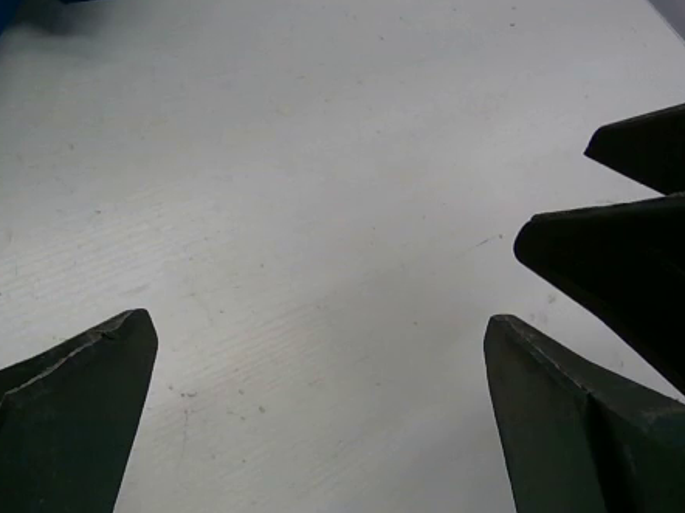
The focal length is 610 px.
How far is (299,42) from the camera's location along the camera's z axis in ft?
1.267

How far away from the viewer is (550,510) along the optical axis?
0.104m

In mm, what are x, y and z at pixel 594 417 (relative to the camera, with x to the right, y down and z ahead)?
(36, 23, 86)

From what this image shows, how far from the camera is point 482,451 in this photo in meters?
0.305

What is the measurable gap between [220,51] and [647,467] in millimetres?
341

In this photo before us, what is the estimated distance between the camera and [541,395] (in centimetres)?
10.8

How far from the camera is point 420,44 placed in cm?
42.8

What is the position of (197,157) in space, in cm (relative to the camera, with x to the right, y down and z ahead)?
(-7.7, -5.2, 32.2)

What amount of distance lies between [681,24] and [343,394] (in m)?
0.560

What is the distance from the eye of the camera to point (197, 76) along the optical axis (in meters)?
0.345

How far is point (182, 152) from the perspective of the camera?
1.047 feet

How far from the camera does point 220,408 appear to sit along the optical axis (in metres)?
0.269

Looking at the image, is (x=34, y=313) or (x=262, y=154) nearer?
(x=34, y=313)

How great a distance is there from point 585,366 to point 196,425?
19.6 cm

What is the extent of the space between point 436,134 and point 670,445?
34.0 centimetres

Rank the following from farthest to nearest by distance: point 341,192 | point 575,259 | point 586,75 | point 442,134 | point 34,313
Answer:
point 586,75 > point 442,134 > point 341,192 > point 34,313 > point 575,259

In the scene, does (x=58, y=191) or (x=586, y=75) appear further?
(x=586, y=75)

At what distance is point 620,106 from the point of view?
48.2 centimetres

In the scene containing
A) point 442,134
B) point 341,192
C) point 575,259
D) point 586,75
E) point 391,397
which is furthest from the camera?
point 586,75

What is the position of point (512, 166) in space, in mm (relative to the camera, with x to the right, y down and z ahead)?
(113, -60, 406)

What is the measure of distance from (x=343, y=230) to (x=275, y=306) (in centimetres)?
6.2

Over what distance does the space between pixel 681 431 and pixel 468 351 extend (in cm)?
25.6

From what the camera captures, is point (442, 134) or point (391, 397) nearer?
point (391, 397)
